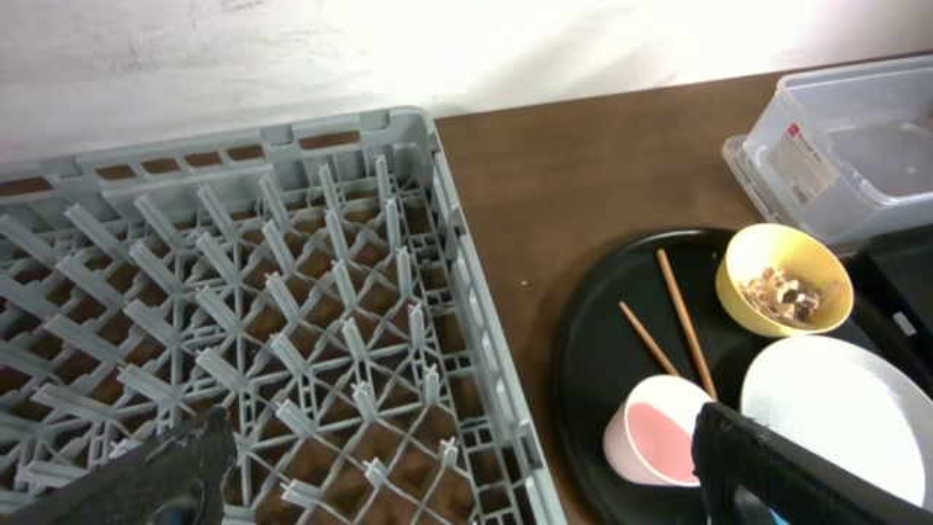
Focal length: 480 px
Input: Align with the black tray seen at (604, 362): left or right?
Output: Right, as far as I can tell.
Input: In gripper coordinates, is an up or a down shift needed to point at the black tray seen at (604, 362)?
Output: It's down in the gripper's frame.
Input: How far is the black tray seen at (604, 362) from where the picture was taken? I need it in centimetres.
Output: 45.0 cm, roughly.
